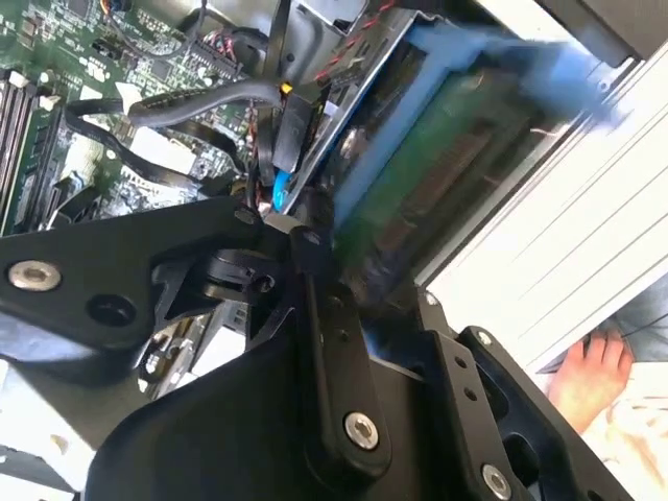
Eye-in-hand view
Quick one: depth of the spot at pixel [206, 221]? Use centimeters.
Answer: 9.7 centimeters
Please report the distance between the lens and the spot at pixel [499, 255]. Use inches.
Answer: 15.2 inches
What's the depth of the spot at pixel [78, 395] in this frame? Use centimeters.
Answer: 6.5 centimeters
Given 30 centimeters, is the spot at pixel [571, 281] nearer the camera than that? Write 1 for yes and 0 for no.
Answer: 0
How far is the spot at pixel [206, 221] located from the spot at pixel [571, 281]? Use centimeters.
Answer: 40.4 centimeters
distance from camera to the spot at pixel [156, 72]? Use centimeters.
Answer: 28.5 centimeters
